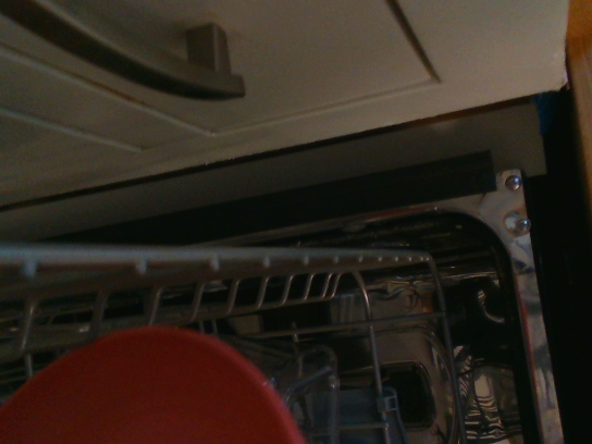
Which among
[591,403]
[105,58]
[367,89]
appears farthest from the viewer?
[591,403]

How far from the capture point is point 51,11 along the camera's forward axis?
153mm

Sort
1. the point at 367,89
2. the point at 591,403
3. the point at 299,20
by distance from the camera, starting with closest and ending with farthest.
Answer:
the point at 299,20 < the point at 367,89 < the point at 591,403

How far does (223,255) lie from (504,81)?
21.4cm

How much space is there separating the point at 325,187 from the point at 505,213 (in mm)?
111

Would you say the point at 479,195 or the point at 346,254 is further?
the point at 479,195

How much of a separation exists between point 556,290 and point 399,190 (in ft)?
0.354

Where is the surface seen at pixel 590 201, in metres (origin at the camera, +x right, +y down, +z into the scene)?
(0.159, -0.011, 0.356)

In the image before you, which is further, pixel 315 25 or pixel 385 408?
pixel 385 408

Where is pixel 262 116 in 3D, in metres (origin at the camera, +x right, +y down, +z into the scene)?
(-0.017, -0.053, 0.332)

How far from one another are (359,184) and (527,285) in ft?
0.383

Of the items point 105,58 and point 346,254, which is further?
point 346,254

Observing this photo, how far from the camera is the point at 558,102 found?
37.8cm

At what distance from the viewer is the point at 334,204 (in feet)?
1.379

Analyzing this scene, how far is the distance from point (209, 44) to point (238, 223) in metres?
0.233

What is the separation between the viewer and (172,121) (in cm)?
32.1

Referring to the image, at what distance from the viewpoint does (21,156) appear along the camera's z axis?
0.348 m

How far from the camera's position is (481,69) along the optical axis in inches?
12.00

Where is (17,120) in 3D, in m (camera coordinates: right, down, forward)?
(-0.120, -0.044, 0.289)

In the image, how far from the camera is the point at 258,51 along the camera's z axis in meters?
0.249

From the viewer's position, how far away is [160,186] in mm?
486

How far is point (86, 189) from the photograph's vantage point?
478 mm

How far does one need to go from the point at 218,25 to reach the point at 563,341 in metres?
0.284
